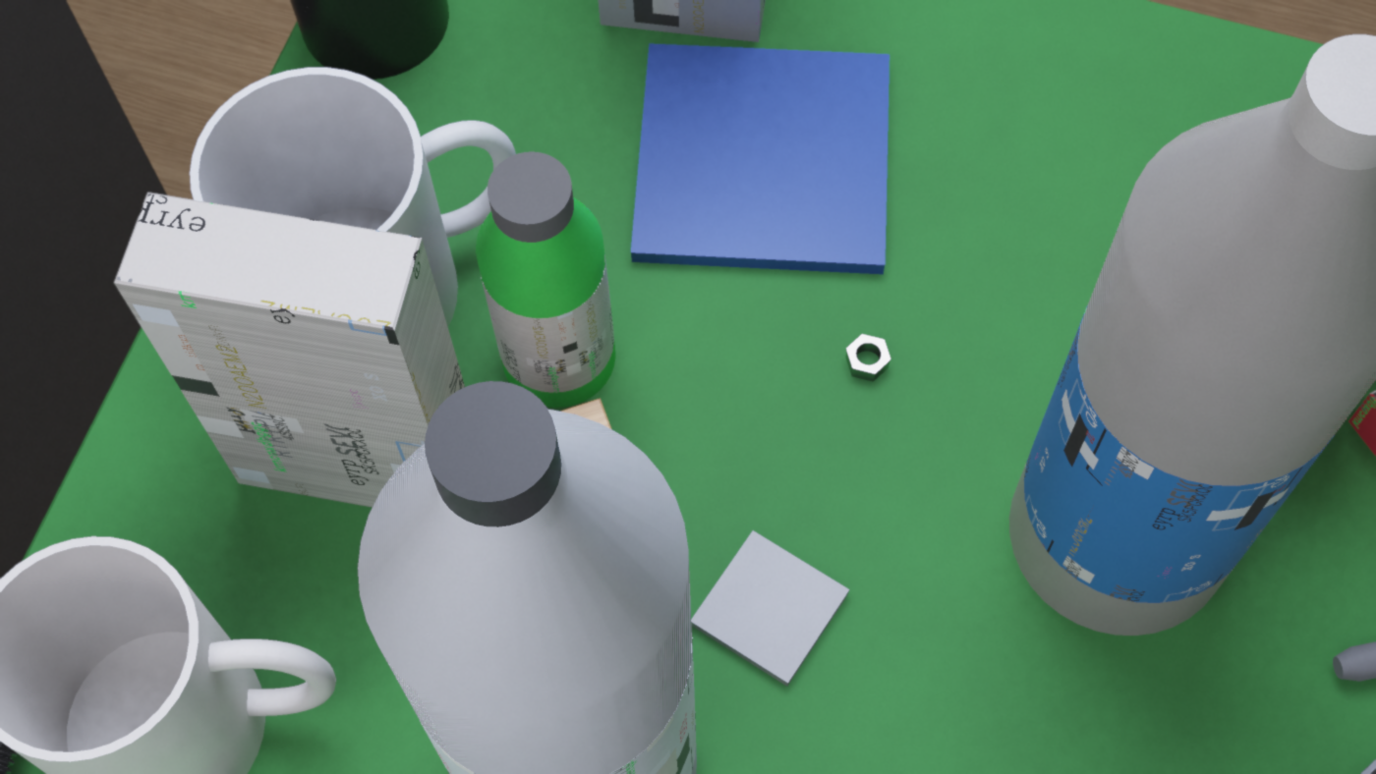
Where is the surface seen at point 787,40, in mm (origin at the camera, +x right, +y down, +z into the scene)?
(46, -159, 841)

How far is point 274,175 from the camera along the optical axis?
2.486 feet

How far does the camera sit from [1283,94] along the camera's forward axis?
825 mm

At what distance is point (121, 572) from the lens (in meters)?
0.657

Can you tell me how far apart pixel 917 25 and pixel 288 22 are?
3.257 ft

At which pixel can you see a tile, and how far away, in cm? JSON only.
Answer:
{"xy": [770, 608], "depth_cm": 72.0}

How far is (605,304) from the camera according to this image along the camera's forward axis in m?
0.718

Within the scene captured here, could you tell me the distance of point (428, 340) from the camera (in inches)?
24.93

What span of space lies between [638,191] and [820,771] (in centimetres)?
26.2

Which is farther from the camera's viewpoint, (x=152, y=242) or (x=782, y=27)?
(x=782, y=27)

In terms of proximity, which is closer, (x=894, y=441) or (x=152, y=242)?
(x=152, y=242)

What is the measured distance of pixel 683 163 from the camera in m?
0.804

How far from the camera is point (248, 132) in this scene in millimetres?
724

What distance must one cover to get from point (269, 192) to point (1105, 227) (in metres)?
0.356

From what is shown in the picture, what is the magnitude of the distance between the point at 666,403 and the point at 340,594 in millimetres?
154

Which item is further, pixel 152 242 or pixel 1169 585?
pixel 1169 585

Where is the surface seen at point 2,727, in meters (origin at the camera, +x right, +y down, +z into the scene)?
(-0.229, 0.114, 0.613)

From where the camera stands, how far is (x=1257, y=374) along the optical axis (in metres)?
0.509
